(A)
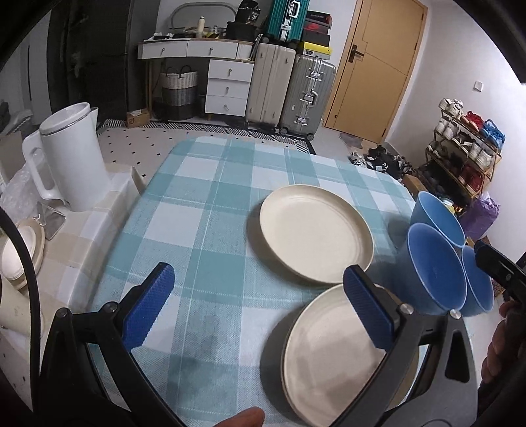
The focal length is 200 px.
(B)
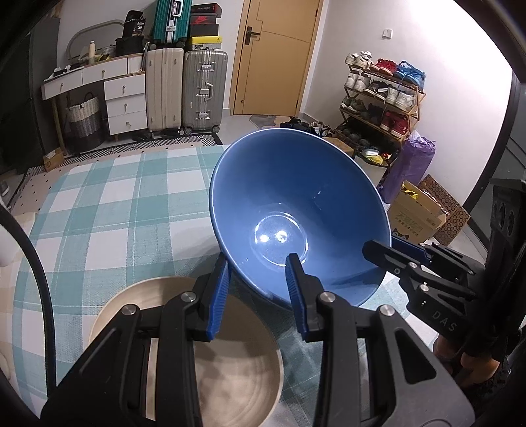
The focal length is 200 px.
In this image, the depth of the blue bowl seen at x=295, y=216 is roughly 23.9 cm.
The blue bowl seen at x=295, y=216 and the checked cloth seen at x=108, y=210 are 42.9 cm apart.
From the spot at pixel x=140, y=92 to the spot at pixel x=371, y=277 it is 211.6 cm.
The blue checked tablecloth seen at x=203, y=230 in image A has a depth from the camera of 33.3 cm.
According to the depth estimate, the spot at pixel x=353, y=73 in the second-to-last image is 201.3 cm from the camera.
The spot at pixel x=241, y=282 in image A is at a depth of 27.7 cm.
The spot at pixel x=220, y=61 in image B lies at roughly 155.0 cm from the camera.
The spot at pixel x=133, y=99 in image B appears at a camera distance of 147.3 cm.
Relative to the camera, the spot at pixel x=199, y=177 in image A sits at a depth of 43.4 cm.
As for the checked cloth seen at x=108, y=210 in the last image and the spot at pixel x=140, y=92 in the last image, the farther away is the spot at pixel x=140, y=92 in the last image.
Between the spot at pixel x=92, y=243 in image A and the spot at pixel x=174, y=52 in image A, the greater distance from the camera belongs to the spot at pixel x=174, y=52 in image A.
